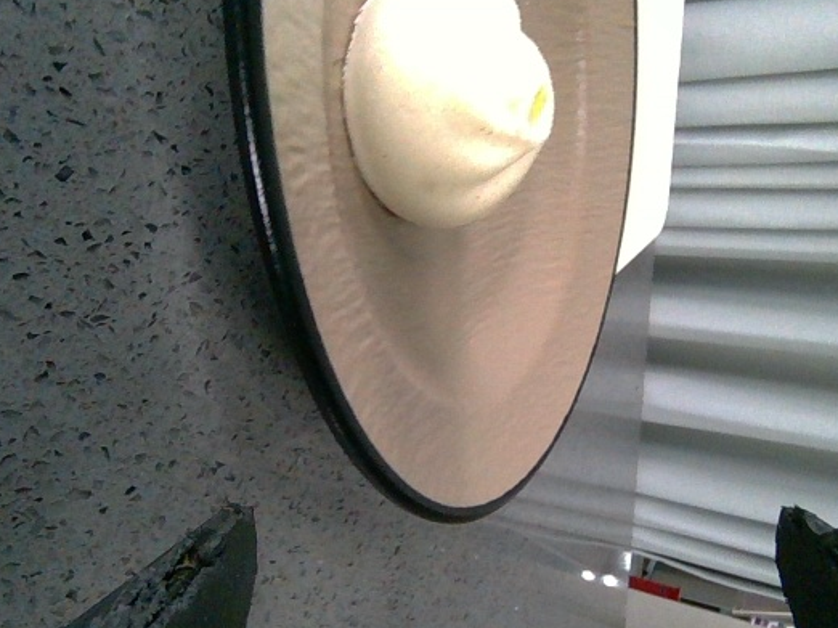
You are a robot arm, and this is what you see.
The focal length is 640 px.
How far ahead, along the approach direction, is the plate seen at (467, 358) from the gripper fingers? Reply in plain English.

The forward offset of the plate seen at (467, 358) from the gripper's fingertips along the tool axis is 106 millimetres.

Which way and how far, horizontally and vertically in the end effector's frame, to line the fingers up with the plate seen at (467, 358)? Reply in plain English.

To line the gripper up with the plate seen at (467, 358) in its own frame, it should move 3 millimetres to the left and 27 millimetres down.

